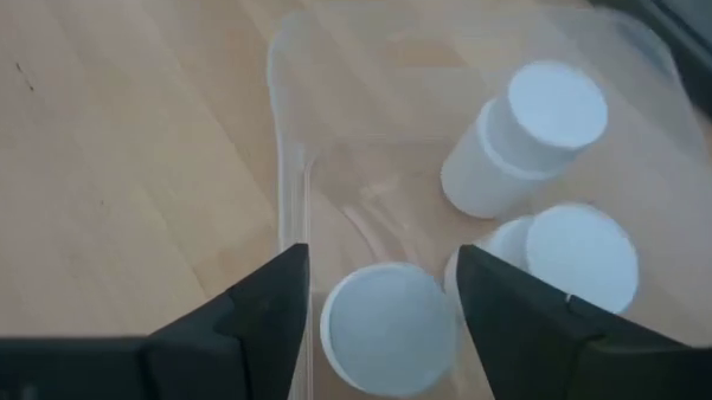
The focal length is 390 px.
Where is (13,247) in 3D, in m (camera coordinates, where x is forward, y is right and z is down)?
(0.173, -0.160, 0.022)

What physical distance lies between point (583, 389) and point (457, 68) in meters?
0.199

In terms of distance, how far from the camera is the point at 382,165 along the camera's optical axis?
0.202m

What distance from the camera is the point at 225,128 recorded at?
0.660 ft

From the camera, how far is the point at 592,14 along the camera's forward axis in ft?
0.812

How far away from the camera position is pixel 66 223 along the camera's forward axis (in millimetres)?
179

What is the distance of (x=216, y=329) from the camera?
0.061 metres

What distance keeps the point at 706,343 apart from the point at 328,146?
0.208 meters

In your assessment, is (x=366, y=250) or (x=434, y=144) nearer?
(x=366, y=250)

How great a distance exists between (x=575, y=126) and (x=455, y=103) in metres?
0.092

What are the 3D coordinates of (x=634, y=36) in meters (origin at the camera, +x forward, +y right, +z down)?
(0.244, 0.175, -0.103)

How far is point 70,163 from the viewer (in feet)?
0.617

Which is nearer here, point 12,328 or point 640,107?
point 12,328

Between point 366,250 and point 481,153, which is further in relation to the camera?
point 366,250

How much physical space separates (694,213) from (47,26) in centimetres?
37.1

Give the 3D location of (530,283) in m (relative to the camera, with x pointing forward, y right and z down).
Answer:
(0.081, 0.036, 0.018)

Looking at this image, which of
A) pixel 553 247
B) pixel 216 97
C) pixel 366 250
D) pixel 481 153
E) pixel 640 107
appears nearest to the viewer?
pixel 553 247

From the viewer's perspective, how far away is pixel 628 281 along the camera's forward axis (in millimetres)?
112

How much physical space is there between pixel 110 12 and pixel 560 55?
267 mm

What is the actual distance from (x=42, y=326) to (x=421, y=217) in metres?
0.180

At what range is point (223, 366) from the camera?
51 mm

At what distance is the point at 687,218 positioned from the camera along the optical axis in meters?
0.207

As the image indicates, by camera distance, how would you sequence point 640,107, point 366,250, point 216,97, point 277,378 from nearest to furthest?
point 277,378, point 366,250, point 216,97, point 640,107
